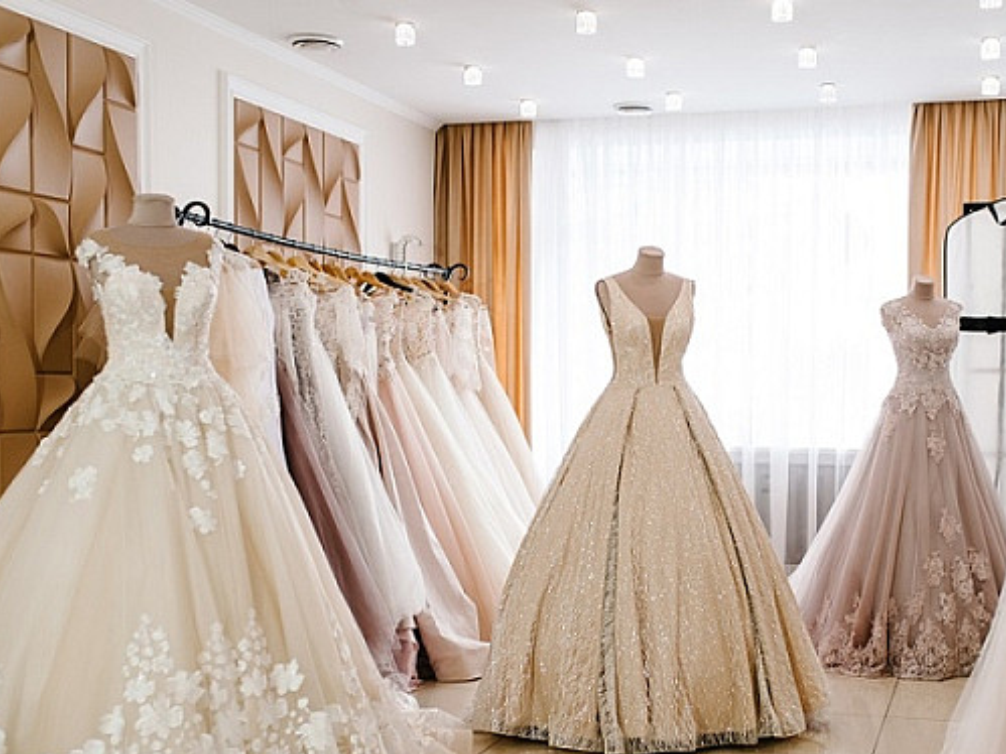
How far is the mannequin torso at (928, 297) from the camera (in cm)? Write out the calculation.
Opposite edges: (914, 277), (951, 316)
Physical size ≈ 22.4 cm
Size in pixels = √((951 − 914)² + (316 − 277)²) = 54 px
Focal length ≈ 1360 px
Depth = focal length × physical size ÷ size in pixels = 1360 × 22.4 ÷ 54 = 564.1 cm
